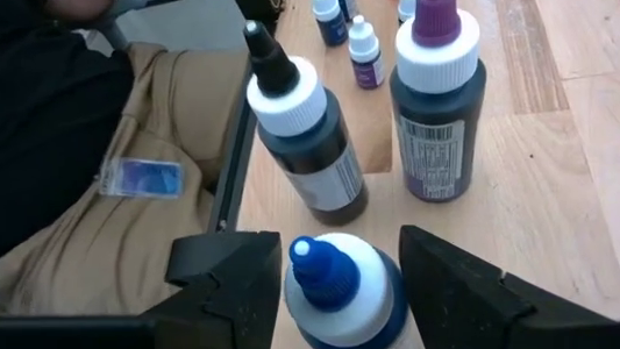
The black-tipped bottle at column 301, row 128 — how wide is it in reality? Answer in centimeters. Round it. 3 centimeters
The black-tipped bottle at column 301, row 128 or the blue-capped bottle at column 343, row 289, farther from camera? the black-tipped bottle
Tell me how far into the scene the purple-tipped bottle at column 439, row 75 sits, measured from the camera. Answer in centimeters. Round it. 12 centimeters
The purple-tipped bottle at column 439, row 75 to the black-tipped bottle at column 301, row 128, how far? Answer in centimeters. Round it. 5 centimeters
